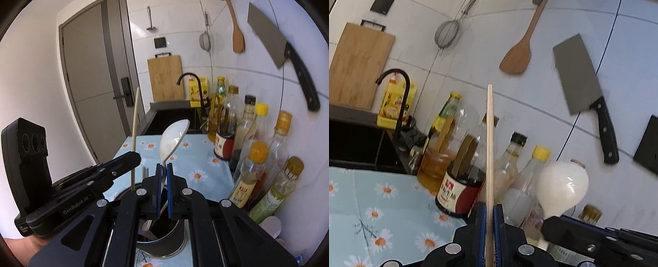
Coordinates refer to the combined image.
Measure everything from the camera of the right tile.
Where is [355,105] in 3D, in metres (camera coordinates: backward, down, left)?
(-0.753, -0.151, 0.625)

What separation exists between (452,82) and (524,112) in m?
0.388

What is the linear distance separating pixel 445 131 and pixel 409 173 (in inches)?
7.59

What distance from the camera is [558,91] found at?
0.424 meters

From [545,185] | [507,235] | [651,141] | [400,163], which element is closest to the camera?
[507,235]

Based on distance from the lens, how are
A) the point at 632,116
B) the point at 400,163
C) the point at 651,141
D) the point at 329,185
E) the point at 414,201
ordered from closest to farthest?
1. the point at 651,141
2. the point at 632,116
3. the point at 329,185
4. the point at 414,201
5. the point at 400,163

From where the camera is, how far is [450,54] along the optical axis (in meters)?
0.829

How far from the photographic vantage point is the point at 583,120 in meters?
0.370

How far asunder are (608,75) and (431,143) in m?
0.465

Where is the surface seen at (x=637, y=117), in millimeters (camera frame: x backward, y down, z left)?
(-292, -37, -259)

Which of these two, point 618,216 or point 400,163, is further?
point 400,163

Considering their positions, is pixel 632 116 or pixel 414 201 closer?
pixel 632 116

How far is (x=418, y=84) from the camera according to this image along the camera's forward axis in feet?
3.098

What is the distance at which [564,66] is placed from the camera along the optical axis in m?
0.413

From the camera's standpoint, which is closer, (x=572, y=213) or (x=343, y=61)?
(x=572, y=213)

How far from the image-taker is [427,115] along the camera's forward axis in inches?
34.05

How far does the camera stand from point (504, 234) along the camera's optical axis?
0.085 metres

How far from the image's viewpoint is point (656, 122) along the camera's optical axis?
10.22 inches

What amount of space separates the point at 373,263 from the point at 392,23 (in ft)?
3.024

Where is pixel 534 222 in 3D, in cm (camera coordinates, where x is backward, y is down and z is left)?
(-27.9, 13.5, -6.3)

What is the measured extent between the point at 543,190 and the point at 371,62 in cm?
91.0

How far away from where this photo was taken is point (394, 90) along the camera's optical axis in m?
0.820

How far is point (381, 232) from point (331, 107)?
2.318ft
